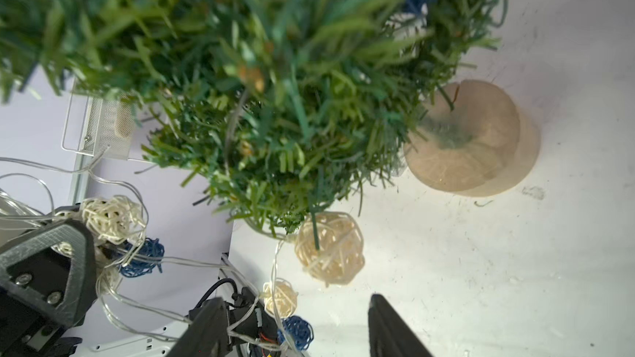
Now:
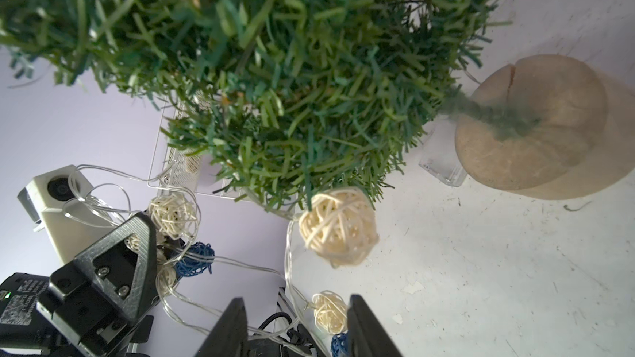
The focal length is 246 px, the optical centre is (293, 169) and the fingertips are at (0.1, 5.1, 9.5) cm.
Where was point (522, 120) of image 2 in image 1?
[460, 136]
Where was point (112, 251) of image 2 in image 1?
[34, 257]
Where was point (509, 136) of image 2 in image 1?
[447, 146]
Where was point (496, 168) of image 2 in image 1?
[434, 171]
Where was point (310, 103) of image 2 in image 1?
[325, 150]
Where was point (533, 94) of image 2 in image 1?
[471, 114]
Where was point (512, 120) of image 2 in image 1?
[453, 135]
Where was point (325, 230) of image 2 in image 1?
[327, 259]
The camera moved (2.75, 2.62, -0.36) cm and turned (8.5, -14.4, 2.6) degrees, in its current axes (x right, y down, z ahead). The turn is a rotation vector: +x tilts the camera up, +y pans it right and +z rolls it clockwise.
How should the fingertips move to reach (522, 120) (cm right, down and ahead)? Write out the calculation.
In image 1: (460, 136)
Lens distortion: small
With the camera's turn undone = (460, 136) rotated by (-8.5, 14.4, -2.6) degrees = (567, 158)
Parallax in x = 567 - 522 = 45 px
Pixels from centre = 567 - 293 = 274 px
Depth = (focal length × move right - pixels from centre × move ahead) / parallax = (246 × 2.75 - 274 × (-0.36)) / 45 = (676.5 - (-98.64)) / 45 = 775.14 / 45 = 17.2 cm
Right of the camera ≈ 16.0 cm
Down from the camera ≈ -3.2 cm
Offset = (right, down, depth) - fingertips = (16.0, -3.2, 17.2) - (0.1, 5.1, 9.5) = (15.9, -8.3, 7.7) cm
If I closed now, would that point be between the fingertips? no
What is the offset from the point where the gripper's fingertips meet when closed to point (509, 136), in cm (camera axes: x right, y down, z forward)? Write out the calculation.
In image 1: (447, 146)
Lens distortion: small
With the camera's turn undone = (447, 146) rotated by (-8.5, 14.4, -2.6) degrees = (550, 172)
Parallax in x = 550 - 509 = 41 px
Pixels from centre = 550 - 293 = 257 px
Depth = (focal length × move right - pixels from centre × move ahead) / parallax = (246 × 2.75 - 257 × (-0.36)) / 41 = (676.5 - (-92.52)) / 41 = 769.02 / 41 = 18.8 cm
Right of the camera ≈ 16.5 cm
Down from the camera ≈ -2.3 cm
Offset = (right, down, depth) - fingertips = (16.5, -2.3, 18.8) - (0.1, 5.1, 9.5) = (16.4, -7.4, 9.3) cm
If I closed now, would that point be between the fingertips? no
